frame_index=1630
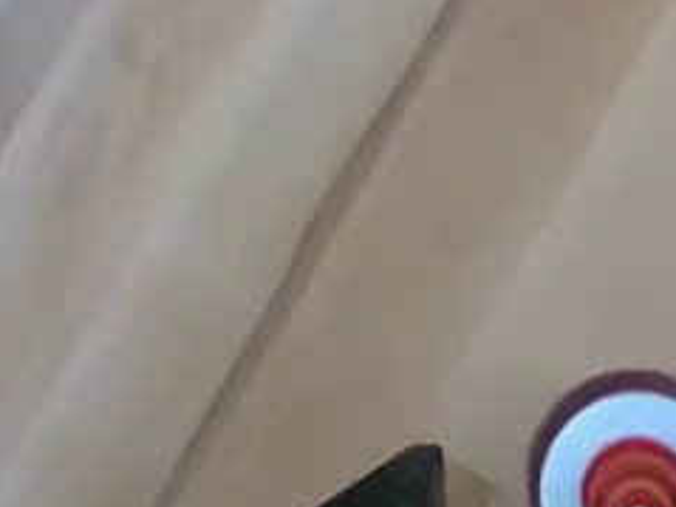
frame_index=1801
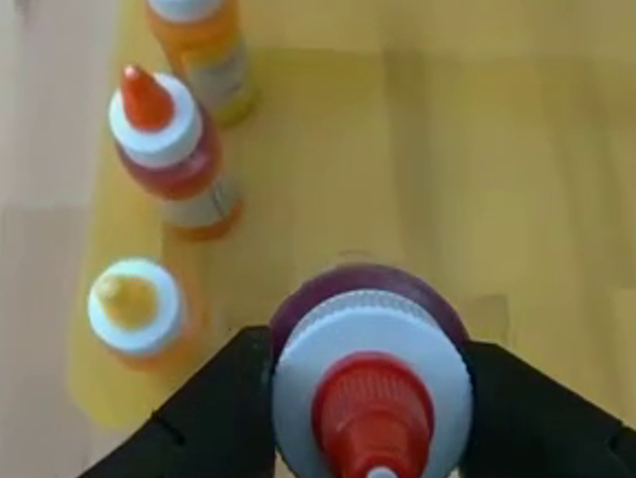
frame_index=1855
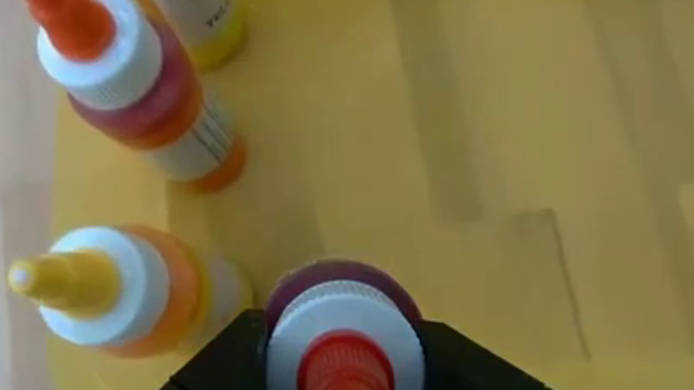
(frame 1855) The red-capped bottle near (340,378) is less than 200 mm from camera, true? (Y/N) Y
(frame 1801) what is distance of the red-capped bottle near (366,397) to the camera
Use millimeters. 84 mm
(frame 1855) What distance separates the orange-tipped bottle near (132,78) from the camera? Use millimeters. 136 mm
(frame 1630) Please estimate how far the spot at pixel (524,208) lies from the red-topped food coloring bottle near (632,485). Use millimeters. 117 mm
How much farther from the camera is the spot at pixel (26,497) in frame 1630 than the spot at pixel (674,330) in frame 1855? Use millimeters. 45 mm
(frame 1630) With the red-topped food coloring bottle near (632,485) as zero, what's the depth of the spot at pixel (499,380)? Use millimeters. 105 mm
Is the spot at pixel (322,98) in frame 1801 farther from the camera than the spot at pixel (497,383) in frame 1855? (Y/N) Y
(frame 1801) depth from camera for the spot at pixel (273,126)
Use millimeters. 323 mm
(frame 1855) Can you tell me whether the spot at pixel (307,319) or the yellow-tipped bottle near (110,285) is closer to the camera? the spot at pixel (307,319)
